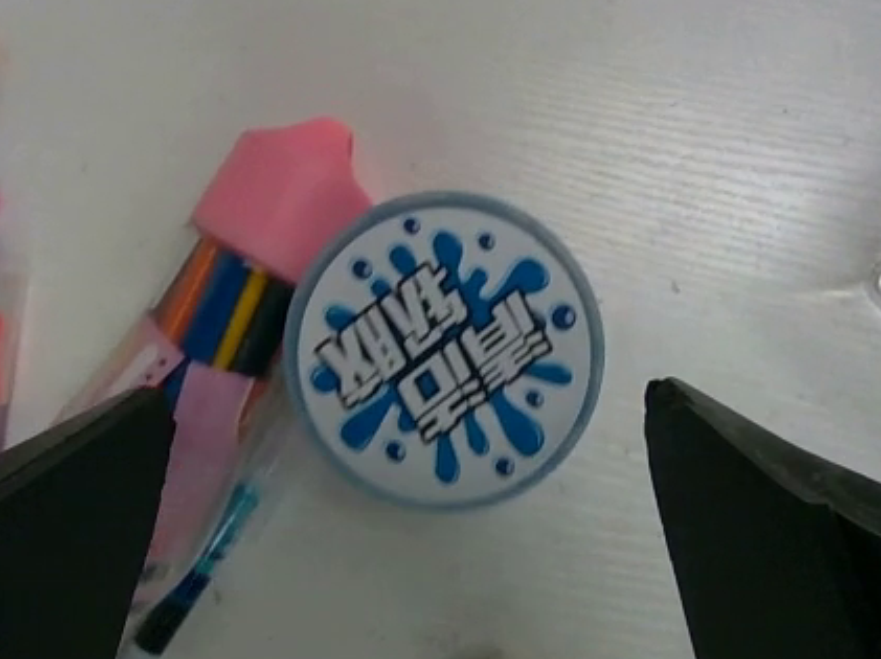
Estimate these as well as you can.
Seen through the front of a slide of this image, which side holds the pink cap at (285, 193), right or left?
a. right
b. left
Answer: b
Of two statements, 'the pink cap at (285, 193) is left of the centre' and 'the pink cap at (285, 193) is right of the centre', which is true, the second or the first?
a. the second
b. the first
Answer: b
